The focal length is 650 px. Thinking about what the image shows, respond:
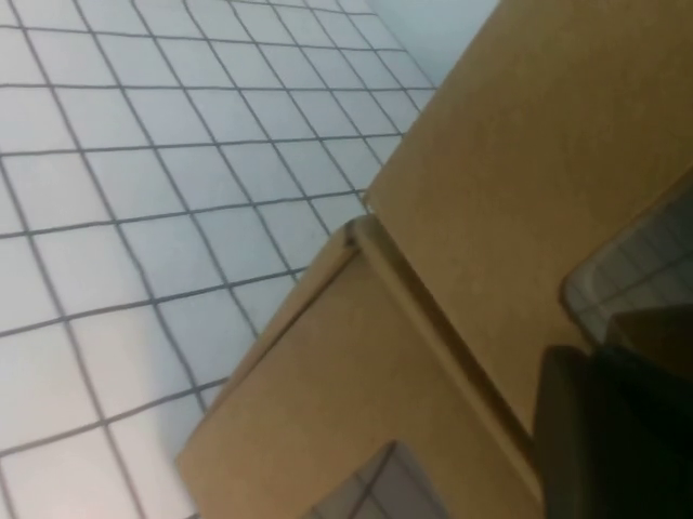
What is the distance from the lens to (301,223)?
412mm

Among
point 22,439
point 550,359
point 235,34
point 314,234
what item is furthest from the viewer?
point 235,34

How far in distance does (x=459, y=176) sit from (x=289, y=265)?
0.237 meters

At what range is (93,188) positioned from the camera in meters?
0.355

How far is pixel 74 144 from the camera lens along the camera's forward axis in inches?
14.58

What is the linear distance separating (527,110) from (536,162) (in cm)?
1.1

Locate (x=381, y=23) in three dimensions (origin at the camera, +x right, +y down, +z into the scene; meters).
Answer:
(0.044, -0.244, 0.657)

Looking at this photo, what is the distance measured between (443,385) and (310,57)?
0.447m

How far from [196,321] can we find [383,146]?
24.6cm

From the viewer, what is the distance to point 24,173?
0.341 metres

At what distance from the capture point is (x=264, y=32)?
0.549m

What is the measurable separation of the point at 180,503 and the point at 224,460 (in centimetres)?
4.9

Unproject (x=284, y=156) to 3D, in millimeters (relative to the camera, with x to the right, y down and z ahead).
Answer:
(-37, -76, 450)

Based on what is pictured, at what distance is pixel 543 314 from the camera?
14.5 cm

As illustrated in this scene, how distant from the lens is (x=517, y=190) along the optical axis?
14.5 cm

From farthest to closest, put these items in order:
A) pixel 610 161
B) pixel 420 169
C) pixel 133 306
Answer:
pixel 133 306 > pixel 420 169 > pixel 610 161

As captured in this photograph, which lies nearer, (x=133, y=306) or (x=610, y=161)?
(x=610, y=161)

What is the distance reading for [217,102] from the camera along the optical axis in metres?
0.457

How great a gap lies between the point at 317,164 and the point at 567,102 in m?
0.333

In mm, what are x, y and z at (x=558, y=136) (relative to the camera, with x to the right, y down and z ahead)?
(46, -27, 137)

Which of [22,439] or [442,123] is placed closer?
[442,123]

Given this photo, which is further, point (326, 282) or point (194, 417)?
point (194, 417)

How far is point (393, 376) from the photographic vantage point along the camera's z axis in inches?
6.84
